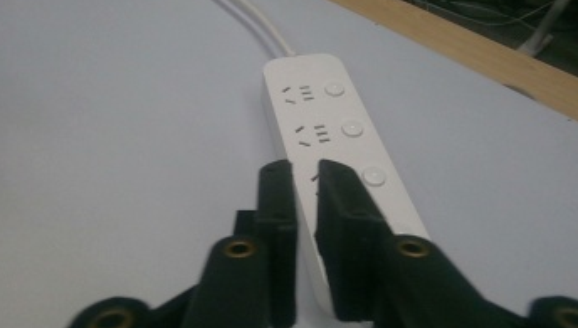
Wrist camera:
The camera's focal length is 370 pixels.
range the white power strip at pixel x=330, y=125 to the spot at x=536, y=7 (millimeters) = 1792
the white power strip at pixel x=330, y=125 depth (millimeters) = 260
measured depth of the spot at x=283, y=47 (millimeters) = 332
